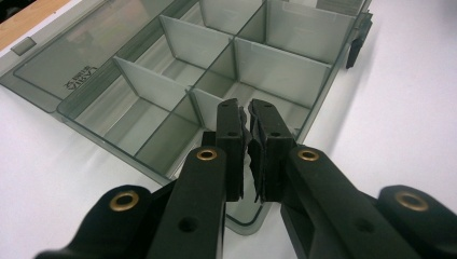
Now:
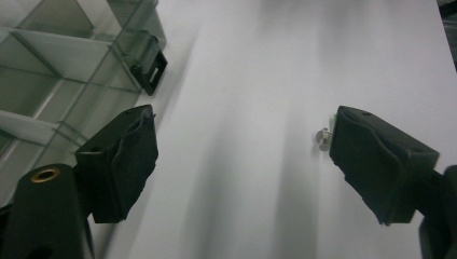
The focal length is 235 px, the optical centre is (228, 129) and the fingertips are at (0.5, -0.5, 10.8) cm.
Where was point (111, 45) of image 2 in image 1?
[356, 19]
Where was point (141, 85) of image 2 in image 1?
[349, 58]
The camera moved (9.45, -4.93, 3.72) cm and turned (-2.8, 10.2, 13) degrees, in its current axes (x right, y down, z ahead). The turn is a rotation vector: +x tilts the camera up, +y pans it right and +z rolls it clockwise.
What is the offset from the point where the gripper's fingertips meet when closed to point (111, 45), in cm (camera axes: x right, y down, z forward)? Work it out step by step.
Same point in image 1: (356, 19)
Lens distortion: small
Without the rotation = (356, 19) rotated by (2.8, -10.2, -13) degrees = (282, -8)
Shift in x = 282 - 111 = 171 px
Pixels from centre = 282 - 228 = 54 px
Depth = (focal length * move right - pixels from centre * move ahead) / shift = (235 * 9.45 - 54 * 3.72) / 171 = (2220.75 - 200.88) / 171 = 2019.87 / 171 = 11.8 cm
Right of the camera = (x - centre x) * depth / focal length = (111 - 228) * 11.8 / 235 = -5.9 cm
Down from the camera = (y - centre y) * depth / focal length = (45 - 129) * 11.8 / 235 = -4.2 cm
Offset = (right, down, depth) - fingertips = (-5.9, -4.2, 11.8) - (0.5, -0.5, 10.8) = (-6.4, -3.7, 1.0) cm
If I closed now, would that point be between the fingertips? no
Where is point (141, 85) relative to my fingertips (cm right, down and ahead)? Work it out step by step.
Same point in image 1: (349, 58)
Lens distortion: small
Without the rotation = (349, 58) rotated by (2.8, -10.2, -13) degrees = (283, 31)
Shift in x = 283 - 141 = 142 px
Pixels from centre = 283 - 228 = 55 px
Depth = (focal length * move right - pixels from centre * move ahead) / shift = (235 * 9.45 - 55 * 3.72) / 142 = (2220.75 - 204.6) / 142 = 2016.15 / 142 = 14.2 cm
Right of the camera = (x - centre x) * depth / focal length = (141 - 228) * 14.2 / 235 = -5.3 cm
Down from the camera = (y - centre y) * depth / focal length = (85 - 129) * 14.2 / 235 = -2.7 cm
Offset = (right, down, depth) - fingertips = (-5.3, -2.7, 14.2) - (0.5, -0.5, 10.8) = (-5.8, -2.2, 3.4) cm
If I closed now, would that point be between the fingertips? no
